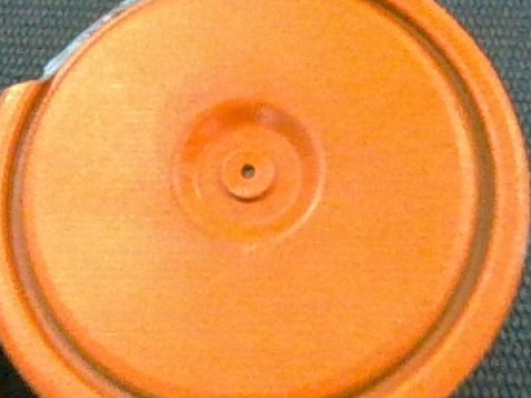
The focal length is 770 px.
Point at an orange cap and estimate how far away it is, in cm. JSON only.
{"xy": [255, 263], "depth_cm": 6.8}
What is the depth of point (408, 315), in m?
0.066
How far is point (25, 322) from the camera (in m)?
0.068
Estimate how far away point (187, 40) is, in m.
0.075
